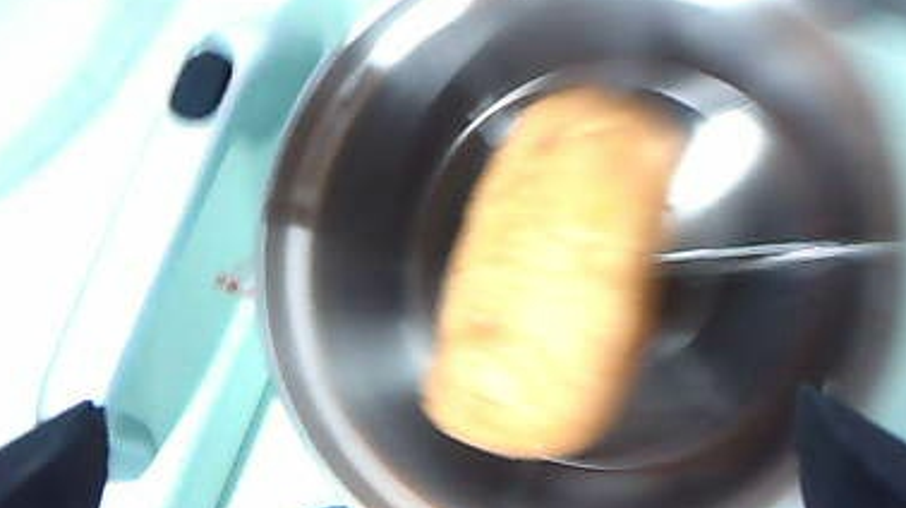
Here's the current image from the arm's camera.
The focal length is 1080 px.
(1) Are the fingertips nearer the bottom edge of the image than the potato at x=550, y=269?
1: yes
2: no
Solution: 1
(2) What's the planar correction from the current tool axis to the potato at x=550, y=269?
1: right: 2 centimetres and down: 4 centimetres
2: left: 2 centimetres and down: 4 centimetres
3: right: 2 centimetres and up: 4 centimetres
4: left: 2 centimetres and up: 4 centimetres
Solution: 1
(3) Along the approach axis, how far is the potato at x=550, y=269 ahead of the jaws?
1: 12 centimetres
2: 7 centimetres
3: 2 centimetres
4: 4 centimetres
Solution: 1
